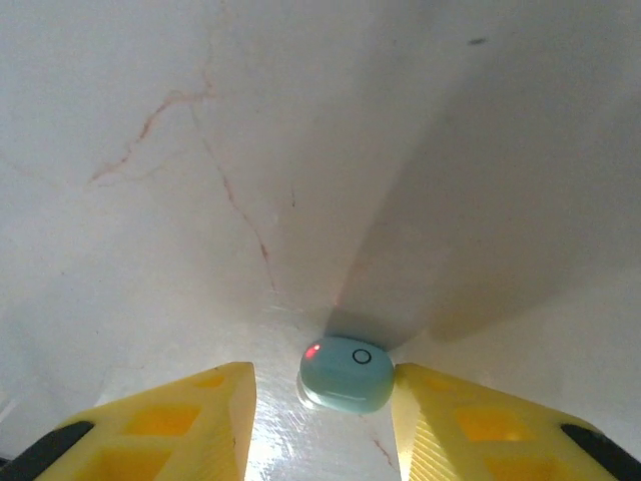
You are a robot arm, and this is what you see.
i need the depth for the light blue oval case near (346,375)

Approx. 8.6 centimetres.

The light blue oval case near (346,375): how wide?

Approx. 2.1 centimetres.

